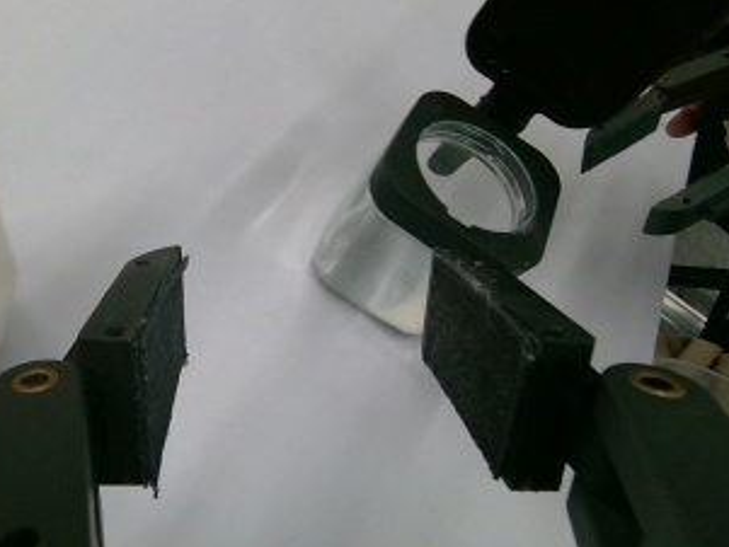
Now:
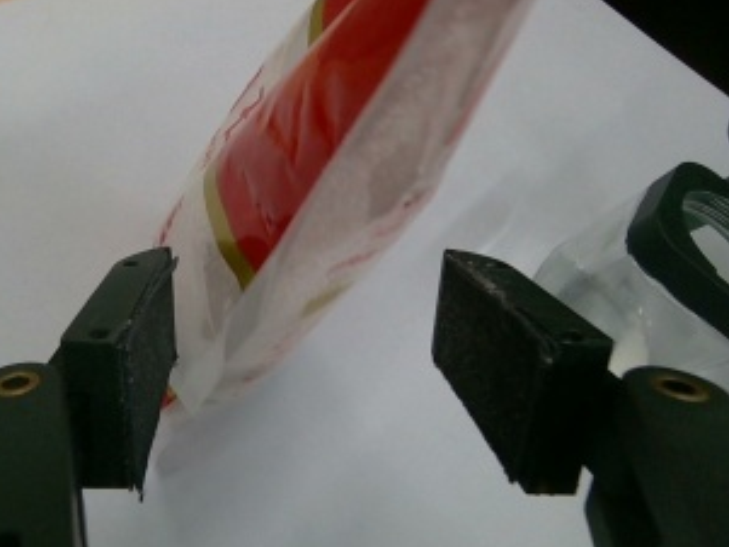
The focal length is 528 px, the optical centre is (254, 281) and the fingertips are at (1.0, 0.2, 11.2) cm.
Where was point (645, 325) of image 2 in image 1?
[400, 276]
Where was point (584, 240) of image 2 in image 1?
[357, 190]
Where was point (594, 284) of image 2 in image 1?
[362, 238]
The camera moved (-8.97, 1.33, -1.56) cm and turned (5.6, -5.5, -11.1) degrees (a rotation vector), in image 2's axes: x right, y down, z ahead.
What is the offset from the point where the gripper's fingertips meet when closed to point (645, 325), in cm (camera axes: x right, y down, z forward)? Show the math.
Match in image 1: (400, 276)
Lens distortion: small
With the camera's turn undone = (400, 276) rotated by (-5.6, 5.5, 11.1) degrees = (450, 363)
Shift in x = 450 − 645 = -195 px
Pixels from centre = 450 − 254 = 196 px
Depth = (focal length × move right − pixels from centre × move ahead) ÷ shift = (528 × (-8.97) − 196 × (-1.56)) ÷ (-195) = (-4736.16 − (-305.76)) ÷ (-195) = -4430.4 ÷ (-195) = 22.7 cm
Right of the camera ≈ 17.0 cm
Down from the camera ≈ 1.9 cm
Offset = (right, down, depth) − fingertips = (17.0, 1.9, 22.7) − (1.0, 0.2, 11.2) = (16.0, 1.7, 11.5) cm
Between the fingers? no
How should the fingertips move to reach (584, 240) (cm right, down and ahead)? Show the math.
Match in image 1: (357, 190)
Lens distortion: small
With the camera's turn undone = (357, 190) rotated by (-5.6, 5.5, 11.1) degrees = (420, 267)
Shift in x = 420 − 584 = -164 px
Pixels from centre = 420 − 254 = 166 px
Depth = (focal length × move right − pixels from centre × move ahead) ÷ shift = (528 × (-8.97) − 166 × (-1.56)) ÷ (-164) = (-4736.16 − (-258.96)) ÷ (-164) = -4477.2 ÷ (-164) = 27.3 cm
Right of the camera ≈ 17.3 cm
Down from the camera ≈ -2.1 cm
Offset = (right, down, depth) − fingertips = (17.3, -2.1, 27.3) − (1.0, 0.2, 11.2) = (16.3, -2.3, 16.1) cm
Between the fingers? no
